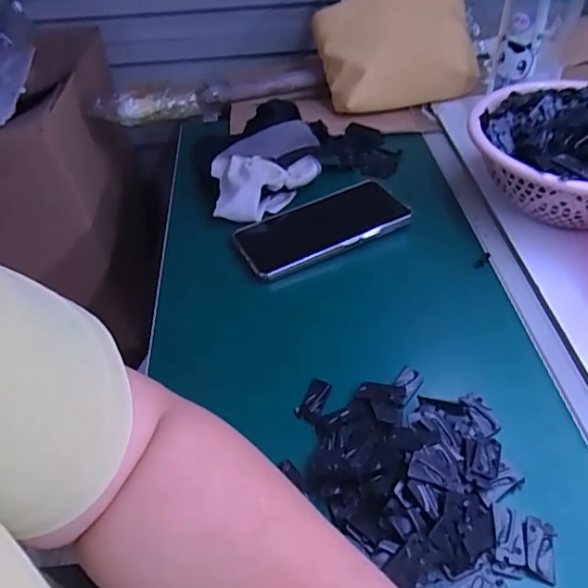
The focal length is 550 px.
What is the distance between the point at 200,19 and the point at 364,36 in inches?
14.94

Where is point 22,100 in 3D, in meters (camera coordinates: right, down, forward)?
(-0.373, -0.266, 0.760)

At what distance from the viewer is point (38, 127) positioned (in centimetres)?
60.9

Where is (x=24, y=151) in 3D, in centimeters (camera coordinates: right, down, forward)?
(-31.7, -16.8, 64.9)

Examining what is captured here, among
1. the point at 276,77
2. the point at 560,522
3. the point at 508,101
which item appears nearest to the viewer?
the point at 560,522

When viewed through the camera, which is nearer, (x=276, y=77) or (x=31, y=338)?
(x=31, y=338)

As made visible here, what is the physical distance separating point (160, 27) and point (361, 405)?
2.519ft

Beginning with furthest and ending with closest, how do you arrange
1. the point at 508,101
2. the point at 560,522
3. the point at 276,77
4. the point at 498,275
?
the point at 276,77, the point at 508,101, the point at 498,275, the point at 560,522

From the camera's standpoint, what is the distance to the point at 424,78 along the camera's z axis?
2.136ft

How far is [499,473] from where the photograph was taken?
33.5cm

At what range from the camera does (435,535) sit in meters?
0.297

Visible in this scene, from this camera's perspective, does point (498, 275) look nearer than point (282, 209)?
Yes

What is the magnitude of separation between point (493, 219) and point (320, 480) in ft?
1.083

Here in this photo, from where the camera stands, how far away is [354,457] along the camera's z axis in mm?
344

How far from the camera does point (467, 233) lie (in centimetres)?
50.4

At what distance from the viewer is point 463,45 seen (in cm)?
63.1

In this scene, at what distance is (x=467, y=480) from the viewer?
32.9 cm

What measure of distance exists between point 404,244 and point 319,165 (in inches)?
5.16

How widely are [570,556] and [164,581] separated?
22.5 cm

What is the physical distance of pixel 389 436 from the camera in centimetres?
35.7

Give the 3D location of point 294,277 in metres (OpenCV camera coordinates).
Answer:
(0.001, -0.015, 0.493)

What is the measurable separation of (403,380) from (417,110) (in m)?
0.412

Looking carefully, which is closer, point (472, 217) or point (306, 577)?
point (306, 577)
